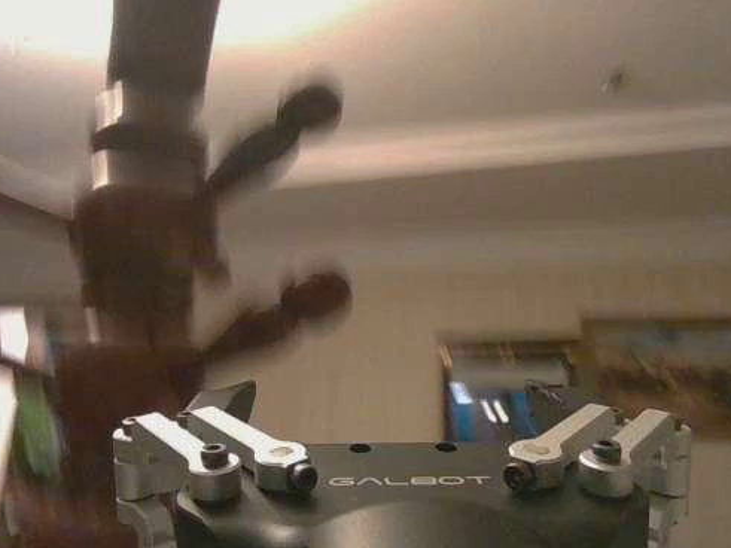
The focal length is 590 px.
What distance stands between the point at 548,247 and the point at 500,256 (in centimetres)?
23.1

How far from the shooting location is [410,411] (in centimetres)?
285.9

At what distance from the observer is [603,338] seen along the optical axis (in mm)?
2738

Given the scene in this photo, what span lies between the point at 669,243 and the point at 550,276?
55.9 cm

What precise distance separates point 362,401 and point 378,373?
0.16 metres

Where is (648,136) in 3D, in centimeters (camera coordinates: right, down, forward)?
(103.6, -50.5, 213.3)

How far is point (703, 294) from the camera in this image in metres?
2.67

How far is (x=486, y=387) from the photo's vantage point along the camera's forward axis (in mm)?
2832

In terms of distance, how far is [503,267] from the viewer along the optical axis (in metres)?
2.91

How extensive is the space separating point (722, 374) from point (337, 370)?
1750 mm

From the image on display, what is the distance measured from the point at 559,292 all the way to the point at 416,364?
77.0 centimetres

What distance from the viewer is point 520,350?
2812 millimetres

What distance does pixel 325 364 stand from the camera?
2996 mm

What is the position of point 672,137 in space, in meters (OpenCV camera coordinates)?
(1.117, -0.497, 2.119)

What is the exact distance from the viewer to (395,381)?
9.490ft

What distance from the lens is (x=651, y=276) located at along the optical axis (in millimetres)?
2764

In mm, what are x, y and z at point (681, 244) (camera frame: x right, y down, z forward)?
(1469, -136, 2725)

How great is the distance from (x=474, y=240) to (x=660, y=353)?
0.99 meters
